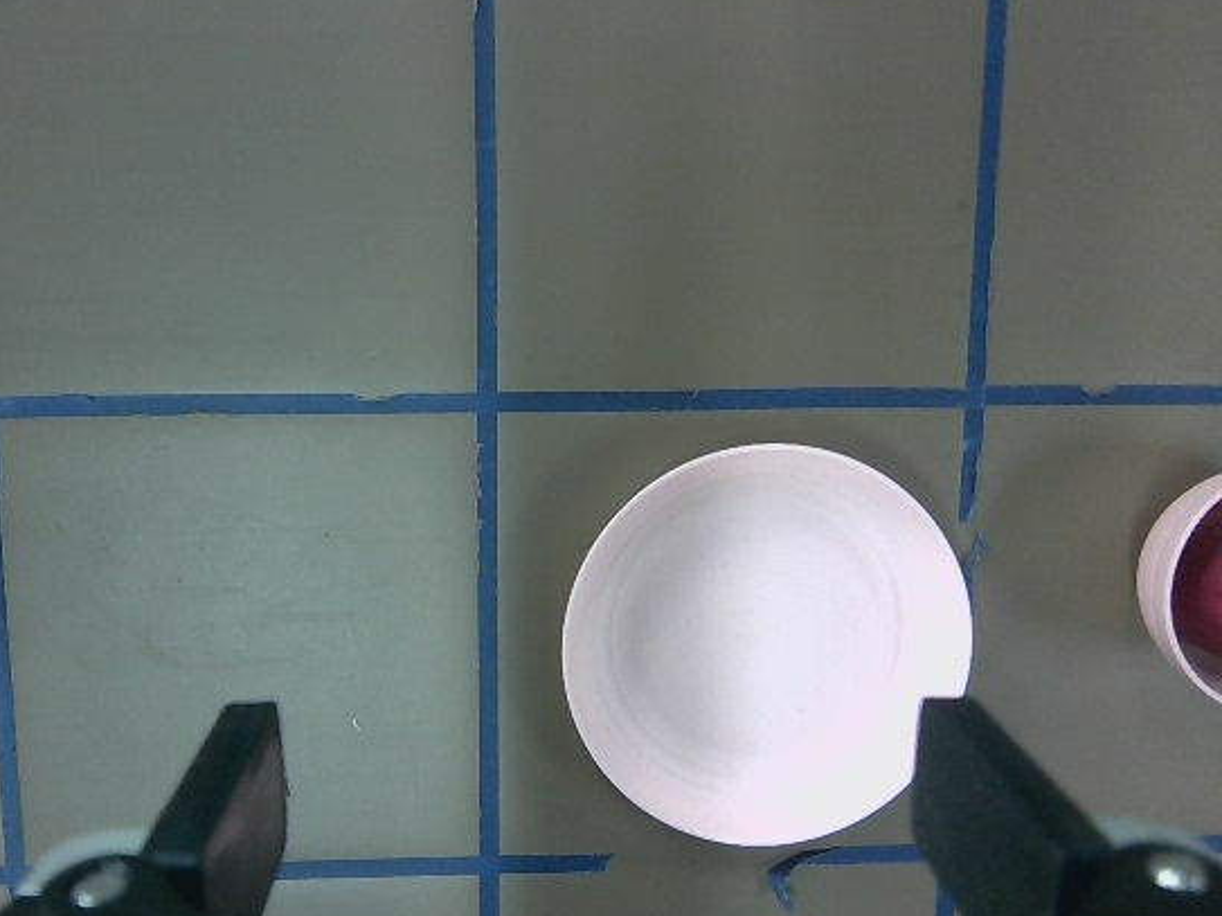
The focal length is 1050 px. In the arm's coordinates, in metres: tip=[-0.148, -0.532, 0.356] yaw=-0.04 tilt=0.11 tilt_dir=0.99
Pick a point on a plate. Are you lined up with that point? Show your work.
Plate: at (768, 611)
Where the gripper would land: (518, 471)
Offset right in the image ~ 0.123 m
Offset up in the image ~ -0.072 m
Image right, in the arm's axes = (cos(yaw), sin(yaw)) = (cos(-0.04), sin(-0.04)) = (0.999, -0.040)
Image up, in the arm's axes = (-sin(yaw), cos(yaw)) = (0.040, 0.999)
Move = offset right * image right + offset up * image up = 0.123 * (0.999, -0.040) + (-0.072) * (0.040, 0.999) = (0.120, -0.077) m
New position = tip + move = (-0.148, -0.532) + (0.120, -0.077) = (-0.028, -0.609) m
Distance to move = sqrt(0.120**2 + (-0.077)**2) = 0.143 m
Lined up (within 0.02 m)? 0.143 >= 0.02, so no
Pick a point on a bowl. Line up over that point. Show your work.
Bowl: at (1169, 575)
Where the gripper would land: (518, 471)
Offset right in the image ~ 0.304 m
Offset up in the image ~ -0.051 m
Image right, in the arm's axes = (cos(yaw), sin(yaw)) = (cos(-0.04), sin(-0.04)) = (0.999, -0.040)
Image up, in the arm's axes = (-sin(yaw), cos(yaw)) = (0.040, 0.999)
Move = offset right * image right + offset up * image up = 0.304 * (0.999, -0.040) + (-0.051) * (0.040, 0.999) = (0.302, -0.063) m
New position = tip + move = (-0.148, -0.532) + (0.302, -0.063) = (0.154, -0.595) m
Distance to move = sqrt(0.302**2 + (-0.063)**2) = 0.309 m
Lined up already (within 0.02 m)? 0.309 >= 0.02, so no
